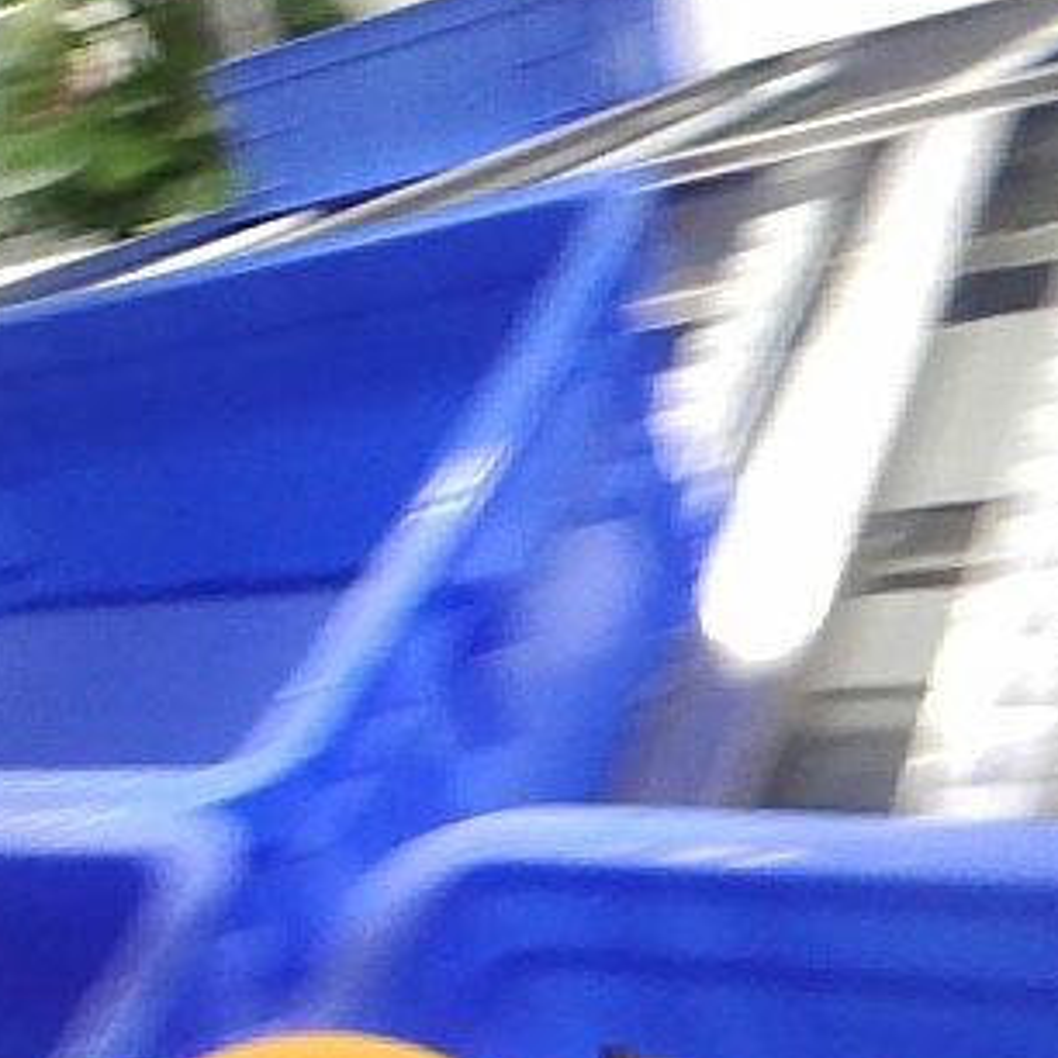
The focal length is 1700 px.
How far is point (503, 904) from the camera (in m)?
0.373
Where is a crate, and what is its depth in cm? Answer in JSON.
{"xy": [382, 101], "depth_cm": 172.5}
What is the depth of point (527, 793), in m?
0.545
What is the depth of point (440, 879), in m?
0.368
